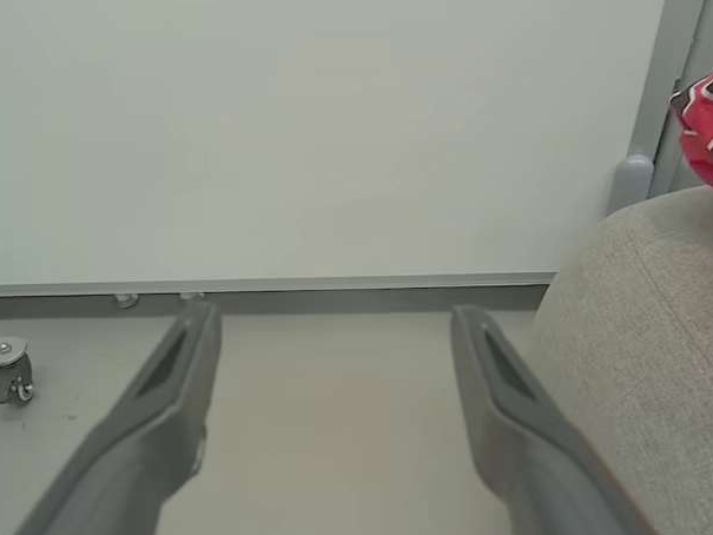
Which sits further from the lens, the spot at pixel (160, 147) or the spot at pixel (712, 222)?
the spot at pixel (160, 147)

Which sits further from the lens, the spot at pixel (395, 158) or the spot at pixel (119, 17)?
the spot at pixel (395, 158)

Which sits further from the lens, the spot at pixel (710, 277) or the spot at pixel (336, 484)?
the spot at pixel (336, 484)

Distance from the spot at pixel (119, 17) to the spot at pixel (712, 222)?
0.547 m

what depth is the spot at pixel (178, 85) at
0.610 m

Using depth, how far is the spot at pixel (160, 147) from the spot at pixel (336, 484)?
0.423 m

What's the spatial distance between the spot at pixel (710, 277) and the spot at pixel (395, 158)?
0.392 m

